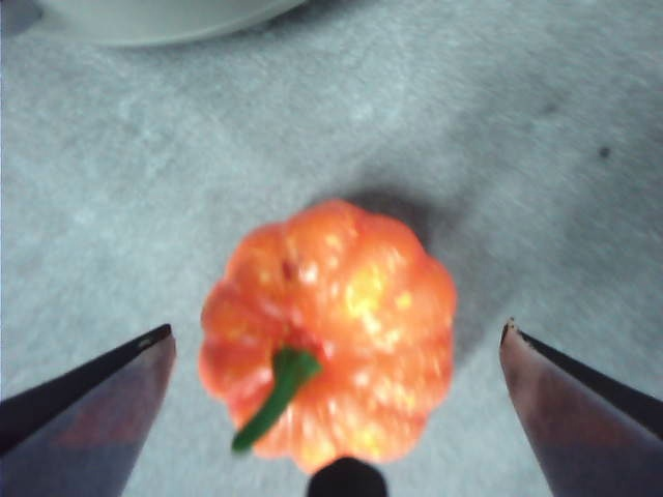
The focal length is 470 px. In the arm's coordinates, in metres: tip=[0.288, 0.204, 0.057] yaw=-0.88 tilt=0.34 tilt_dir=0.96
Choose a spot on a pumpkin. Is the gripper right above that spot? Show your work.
Pumpkin: at (329, 331)
Where the gripper would land: (339, 337)
Error right in the image ≈ -0.003 m
Error up in the image ≈ 0.003 m
Image right, in the arm's axes = (cos(yaw), sin(yaw)) = (cos(-0.88), sin(-0.88)) = (0.637, -0.771)
Image up, in the arm's axes = (-sin(yaw), cos(yaw)) = (0.771, 0.637)
Move = error right * image right + error up * image up = -0.003 * (0.637, -0.771) + 0.003 * (0.771, 0.637) = (0.000, 0.004) m
New position = tip + move = (0.288, 0.204) + (0.000, 0.004) = (0.288, 0.208) m
Length of the move = sqrt(0.000^2 + 0.004^2) = 0.004 m
Lined up (within 0.02 m)? 0.004 < 0.02, so yes
